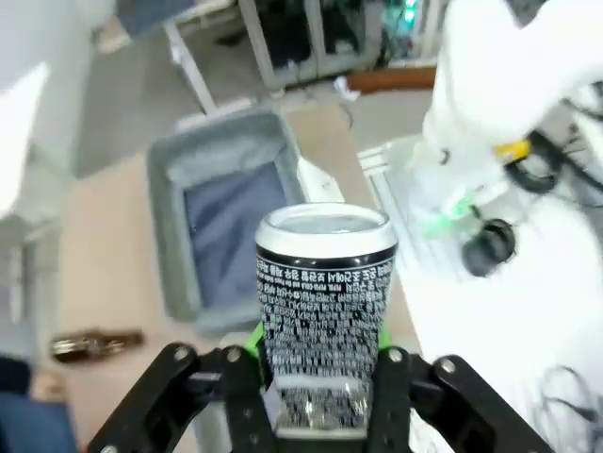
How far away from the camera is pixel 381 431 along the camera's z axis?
0.246 feet

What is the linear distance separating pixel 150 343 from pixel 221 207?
225 millimetres

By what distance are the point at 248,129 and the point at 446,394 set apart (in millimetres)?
464

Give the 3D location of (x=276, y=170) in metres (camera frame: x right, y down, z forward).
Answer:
(-0.048, -0.111, 0.504)

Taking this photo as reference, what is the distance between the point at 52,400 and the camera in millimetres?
396

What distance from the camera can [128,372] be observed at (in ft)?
1.377

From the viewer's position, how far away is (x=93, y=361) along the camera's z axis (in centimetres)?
42.6

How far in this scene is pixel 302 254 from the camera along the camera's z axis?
9.1cm

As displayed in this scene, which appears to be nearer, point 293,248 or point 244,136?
point 293,248

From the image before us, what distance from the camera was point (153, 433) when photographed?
2.99 inches

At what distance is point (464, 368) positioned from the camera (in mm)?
93

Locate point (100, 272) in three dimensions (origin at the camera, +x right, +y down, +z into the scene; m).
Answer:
(-0.335, 0.045, 0.478)

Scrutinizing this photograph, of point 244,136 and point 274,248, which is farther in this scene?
point 244,136

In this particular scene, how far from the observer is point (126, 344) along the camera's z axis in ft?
1.409

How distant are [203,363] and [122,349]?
1.379 ft

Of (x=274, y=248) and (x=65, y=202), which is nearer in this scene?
(x=274, y=248)

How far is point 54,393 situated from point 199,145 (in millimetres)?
466
